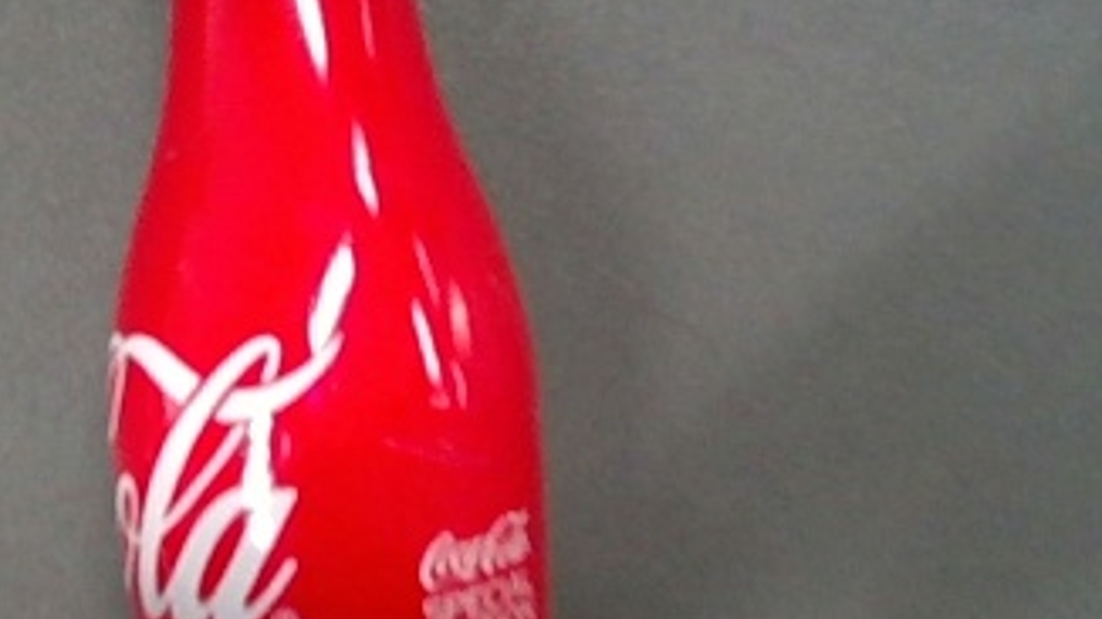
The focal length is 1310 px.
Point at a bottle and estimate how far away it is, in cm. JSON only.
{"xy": [322, 380], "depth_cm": 13.4}
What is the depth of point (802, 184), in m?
0.183
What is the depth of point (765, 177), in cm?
18.3
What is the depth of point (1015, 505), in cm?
18.8
